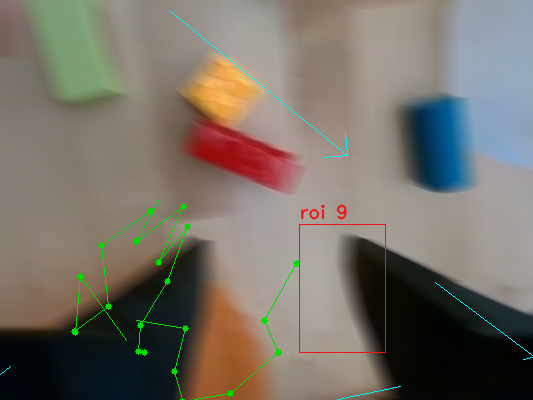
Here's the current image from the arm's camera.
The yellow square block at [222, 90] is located 13.7 centimeters from the end effector's fingertips.
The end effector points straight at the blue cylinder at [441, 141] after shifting 12.1 centimeters right and 0.8 centimeters up.
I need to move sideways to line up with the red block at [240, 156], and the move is 1.4 centimeters left.
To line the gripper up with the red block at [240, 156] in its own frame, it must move 0.5 centimeters up.
